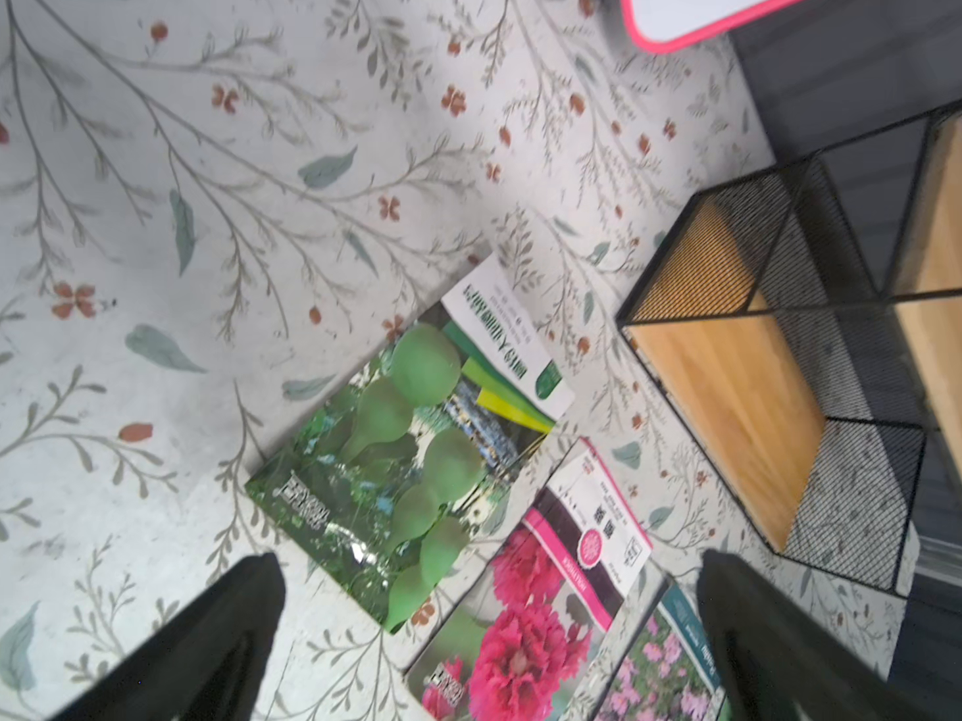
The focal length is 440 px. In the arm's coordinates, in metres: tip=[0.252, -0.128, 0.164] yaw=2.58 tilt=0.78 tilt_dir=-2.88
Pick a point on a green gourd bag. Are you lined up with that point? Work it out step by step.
Green gourd bag: pixel (401, 450)
Where the gripper would land if it went straight down: (313, 455)
Error right in the picture ≈ 0.046 m
Error up in the picture ≈ -0.003 m
Picture right, in the arm's axes = (cos(yaw), sin(yaw)) = (cos(2.58), sin(2.58)) = (-0.846, 0.533)
Picture up, in the arm's axes = (-sin(yaw), cos(yaw)) = (-0.533, -0.846)
Move = error right × picture right + error up × picture up = 0.046 × (-0.846, 0.533) + (-0.003) × (-0.533, -0.846) = (-0.037, 0.027) m
New position = tip + move = (0.252, -0.128) + (-0.037, 0.027) = (0.215, -0.101) m
Distance to move = √((-0.037)² + 0.027²) = 0.046 m
Lined up (within 0.02 m)? 0.046 ≥ 0.02, so no
